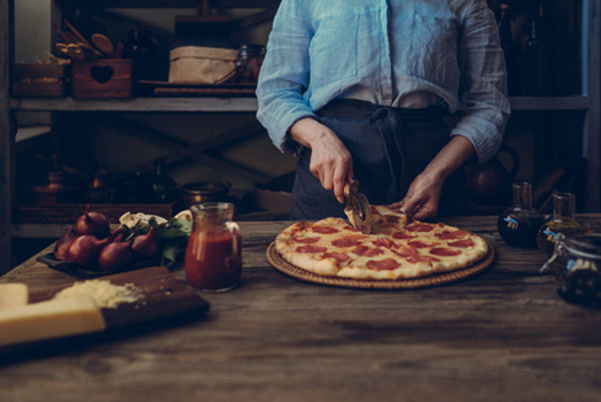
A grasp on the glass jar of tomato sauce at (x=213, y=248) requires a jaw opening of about 0.08 m.
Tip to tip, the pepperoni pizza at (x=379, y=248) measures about 0.33 m.
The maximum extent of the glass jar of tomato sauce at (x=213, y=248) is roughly 0.12 m.
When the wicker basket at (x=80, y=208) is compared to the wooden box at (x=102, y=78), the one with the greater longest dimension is the wicker basket.
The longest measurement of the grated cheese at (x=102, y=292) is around 0.11 m.
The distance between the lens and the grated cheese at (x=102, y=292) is 1.08 m.
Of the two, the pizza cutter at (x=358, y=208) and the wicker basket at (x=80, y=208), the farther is the wicker basket.
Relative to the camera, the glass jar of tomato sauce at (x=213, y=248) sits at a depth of 1.15 m.
